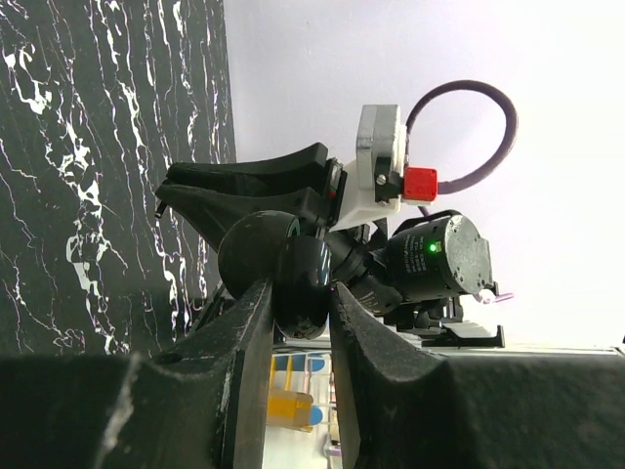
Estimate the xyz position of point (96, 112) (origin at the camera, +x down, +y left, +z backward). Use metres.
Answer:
(-0.108, 0.182, -0.330)

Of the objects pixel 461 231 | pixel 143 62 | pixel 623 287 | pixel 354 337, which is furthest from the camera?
pixel 623 287

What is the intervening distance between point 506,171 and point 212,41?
24.78 inches

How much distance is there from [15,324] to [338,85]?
684 mm

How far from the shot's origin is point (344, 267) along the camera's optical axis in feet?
0.969

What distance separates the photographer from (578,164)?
77.8 cm

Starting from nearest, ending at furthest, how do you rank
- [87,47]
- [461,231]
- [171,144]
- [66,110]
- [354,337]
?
[354,337]
[461,231]
[66,110]
[87,47]
[171,144]

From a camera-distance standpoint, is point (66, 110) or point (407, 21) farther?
point (407, 21)

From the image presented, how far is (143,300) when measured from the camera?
412 mm

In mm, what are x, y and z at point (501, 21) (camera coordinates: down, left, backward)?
(-398, -362, -697)

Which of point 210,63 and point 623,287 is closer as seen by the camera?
point 210,63

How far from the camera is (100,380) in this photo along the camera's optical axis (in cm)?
3.2

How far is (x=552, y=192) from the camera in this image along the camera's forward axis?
31.72 inches

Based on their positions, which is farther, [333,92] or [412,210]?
[412,210]

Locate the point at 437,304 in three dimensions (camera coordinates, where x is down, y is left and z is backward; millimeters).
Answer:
(60, -119, -343)

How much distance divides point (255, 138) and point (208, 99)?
205 millimetres

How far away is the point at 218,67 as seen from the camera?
67.5 cm

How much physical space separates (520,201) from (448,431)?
911 mm

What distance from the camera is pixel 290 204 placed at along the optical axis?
247 mm

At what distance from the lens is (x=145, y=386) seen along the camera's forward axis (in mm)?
34

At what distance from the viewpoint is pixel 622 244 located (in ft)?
2.741

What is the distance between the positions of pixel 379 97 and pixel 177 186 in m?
0.600

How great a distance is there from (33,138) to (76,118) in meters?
0.051
